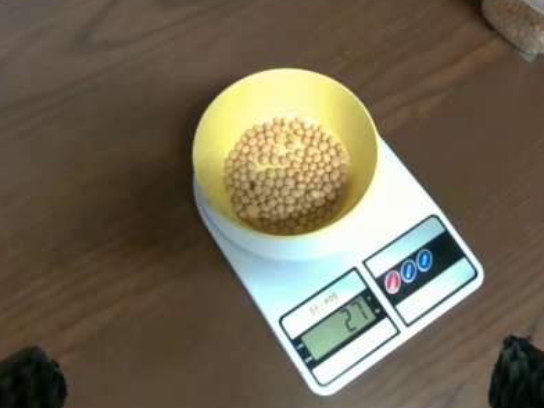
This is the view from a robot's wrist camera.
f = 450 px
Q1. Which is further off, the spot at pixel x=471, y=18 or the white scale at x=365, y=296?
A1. spot at pixel x=471, y=18

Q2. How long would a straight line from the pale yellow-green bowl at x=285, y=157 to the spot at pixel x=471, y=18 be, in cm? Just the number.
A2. 24.9

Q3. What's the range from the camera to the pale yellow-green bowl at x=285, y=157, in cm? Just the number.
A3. 32.6

